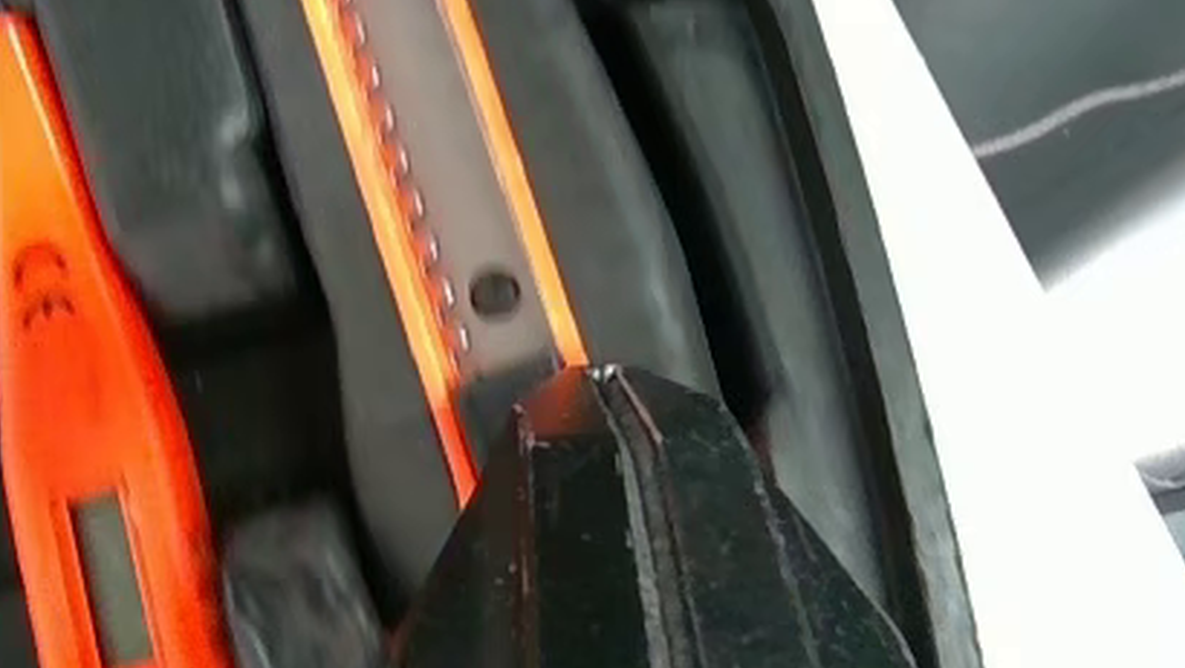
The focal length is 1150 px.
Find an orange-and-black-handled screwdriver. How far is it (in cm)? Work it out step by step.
Position in the image: (111, 521)
Edges: (14, 539), (204, 501)
Size in pixels = sqrt((204 - 14)^2 + (539 - 501)^2) = 194 px
Physical size: about 1.6 cm
Depth = focal length * physical size / size in pixels = 1150 * 1.6 / 194 = 9.5 cm
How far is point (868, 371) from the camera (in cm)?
10.0
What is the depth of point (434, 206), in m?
0.105
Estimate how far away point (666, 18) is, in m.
0.108
